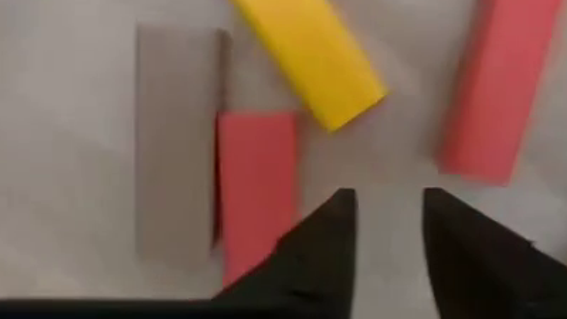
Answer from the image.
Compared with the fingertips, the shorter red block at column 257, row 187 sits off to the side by 1.6 inches to the left.
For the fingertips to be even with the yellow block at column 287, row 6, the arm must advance 1.8 inches.
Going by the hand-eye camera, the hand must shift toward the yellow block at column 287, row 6 up.
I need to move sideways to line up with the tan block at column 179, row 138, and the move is 2.5 inches to the left.
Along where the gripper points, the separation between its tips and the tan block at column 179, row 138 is 1.4 inches.
